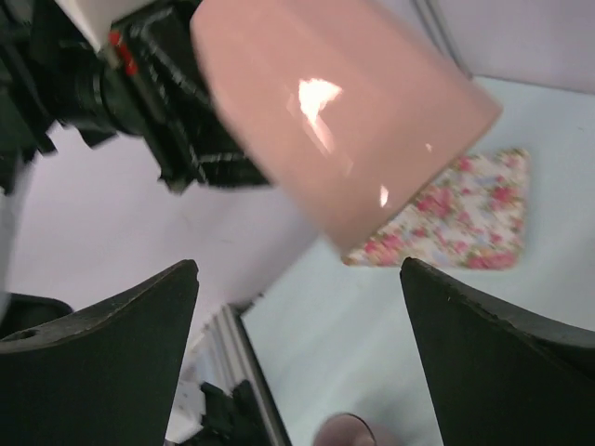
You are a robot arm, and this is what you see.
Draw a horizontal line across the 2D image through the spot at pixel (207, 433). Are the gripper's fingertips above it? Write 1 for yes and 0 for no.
1

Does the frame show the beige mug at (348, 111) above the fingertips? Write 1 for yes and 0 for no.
1

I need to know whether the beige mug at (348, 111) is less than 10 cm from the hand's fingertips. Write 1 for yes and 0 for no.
1

